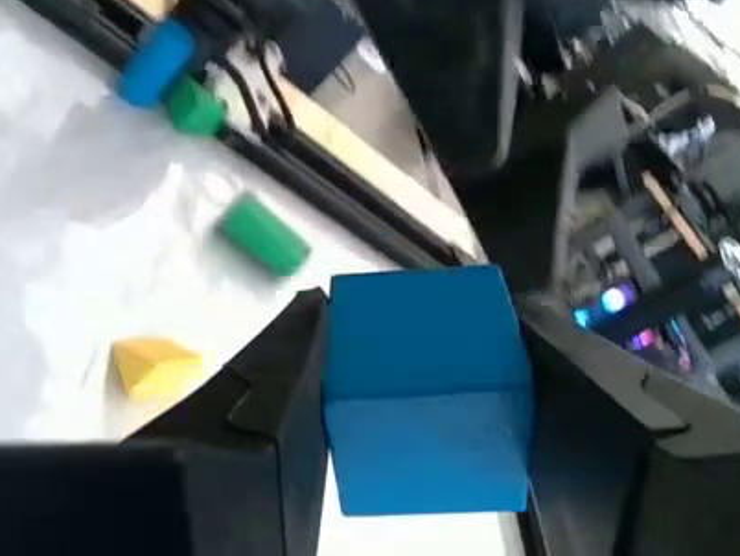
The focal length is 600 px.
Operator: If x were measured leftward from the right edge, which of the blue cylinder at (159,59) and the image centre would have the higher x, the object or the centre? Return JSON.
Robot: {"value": "the object"}
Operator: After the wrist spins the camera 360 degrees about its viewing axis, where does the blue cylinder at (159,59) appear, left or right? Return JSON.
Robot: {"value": "left"}
